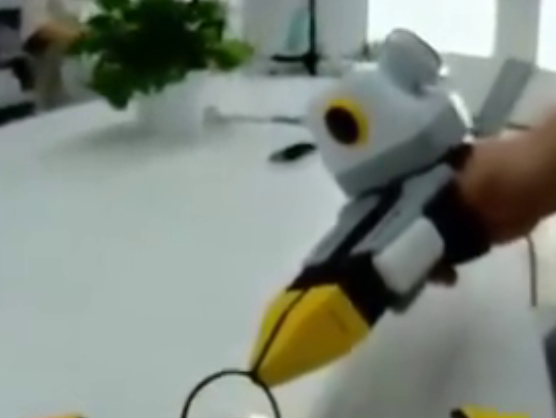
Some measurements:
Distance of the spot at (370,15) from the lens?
4.599 meters
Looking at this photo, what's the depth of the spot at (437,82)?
0.220 meters
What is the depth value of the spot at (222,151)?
0.719 meters
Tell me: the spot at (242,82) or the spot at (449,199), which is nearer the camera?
The spot at (449,199)
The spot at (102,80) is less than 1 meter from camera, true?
Yes
